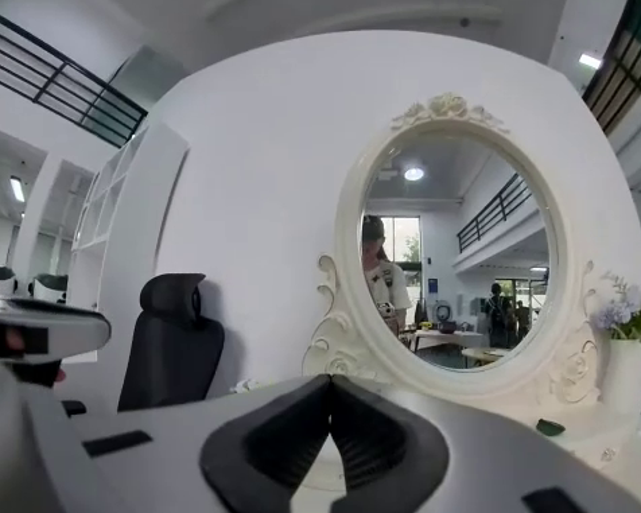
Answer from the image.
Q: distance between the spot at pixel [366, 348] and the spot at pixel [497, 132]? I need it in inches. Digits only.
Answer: 23.3
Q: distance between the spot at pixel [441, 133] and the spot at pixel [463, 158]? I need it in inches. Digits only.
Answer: 3.5
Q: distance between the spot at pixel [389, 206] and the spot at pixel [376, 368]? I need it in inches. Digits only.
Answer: 13.5
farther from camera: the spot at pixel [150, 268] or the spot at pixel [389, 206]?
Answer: spot at pixel [150, 268]
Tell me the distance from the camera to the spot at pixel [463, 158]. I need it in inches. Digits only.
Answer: 16.3
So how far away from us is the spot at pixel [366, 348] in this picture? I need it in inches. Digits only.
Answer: 13.9
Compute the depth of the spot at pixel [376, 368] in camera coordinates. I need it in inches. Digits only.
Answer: 13.3
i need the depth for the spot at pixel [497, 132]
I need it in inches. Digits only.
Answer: 14.0
